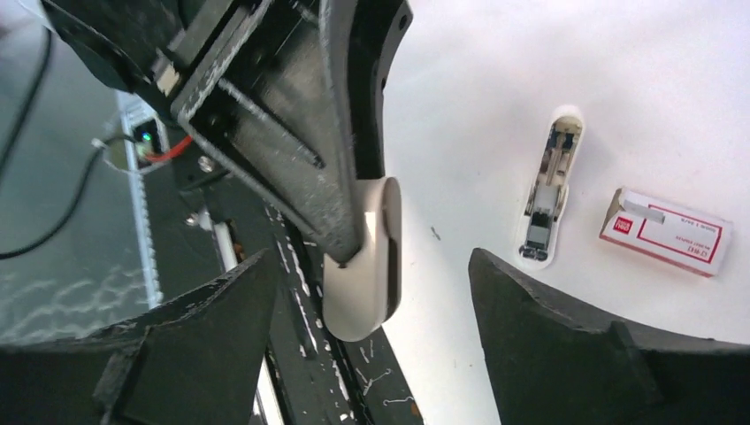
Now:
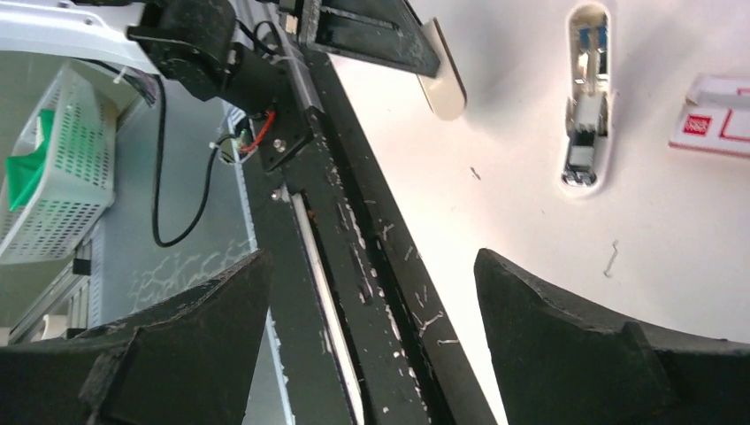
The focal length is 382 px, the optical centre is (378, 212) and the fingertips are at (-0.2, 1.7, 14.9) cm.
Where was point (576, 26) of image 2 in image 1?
[553, 127]
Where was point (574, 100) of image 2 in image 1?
[535, 186]
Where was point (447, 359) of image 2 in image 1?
[392, 420]
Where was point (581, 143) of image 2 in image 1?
[538, 223]
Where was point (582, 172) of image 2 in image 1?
[537, 248]
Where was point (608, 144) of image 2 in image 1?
[556, 229]
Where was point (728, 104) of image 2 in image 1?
[643, 214]
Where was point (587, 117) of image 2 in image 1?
[544, 202]
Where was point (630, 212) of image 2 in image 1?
[571, 288]
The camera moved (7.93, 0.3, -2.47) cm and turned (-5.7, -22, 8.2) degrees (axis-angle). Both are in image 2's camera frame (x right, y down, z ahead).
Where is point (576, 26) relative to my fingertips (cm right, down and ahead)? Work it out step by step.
Same point in image 1: (553, 127)
Lens distortion: small
With the camera's turn undone = (553, 127) rotated by (5.7, 22, -8.2) degrees = (769, 5)
Parallax in x = 769 − 576 = 193 px
Pixels from centre = 769 − 378 = 391 px
Depth = (focal length × move right − pixels from centre × move ahead) / parallax = (382 × 7.93 − 391 × (-2.47)) / 193 = (3029.26 − (-965.77)) / 193 = 3995.03 / 193 = 20.7 cm
Right of the camera ≈ 10.9 cm
Down from the camera ≈ -10.3 cm
Offset = (right, down, depth) − fingertips = (10.9, -10.3, 20.7) − (-0.2, 1.7, 14.9) = (11.1, -12.0, 5.8) cm
Is that point where the fingertips would close? no
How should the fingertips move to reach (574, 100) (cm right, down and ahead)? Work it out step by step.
Same point in image 1: (535, 186)
Lens distortion: small
With the camera's turn undone = (535, 186) rotated by (5.7, 22, -8.2) degrees = (745, 92)
Parallax in x = 745 − 574 = 171 px
Pixels from centre = 745 − 378 = 367 px
Depth = (focal length × move right − pixels from centre × move ahead) / parallax = (382 × 7.93 − 367 × (-2.47)) / 171 = (3029.26 − (-906.49)) / 171 = 3935.75 / 171 = 23.0 cm
Right of the camera = (x − centre x) × depth / focal length = (574 − 378) × 23.0 / 382 = 11.8 cm
Down from the camera = (y − centre y) × depth / focal length = (100 − 212) × 23.0 / 382 = -6.7 cm
Offset = (right, down, depth) − fingertips = (11.8, -6.7, 23.0) − (-0.2, 1.7, 14.9) = (12.0, -8.4, 8.1) cm
Is that point where the fingertips would close? no
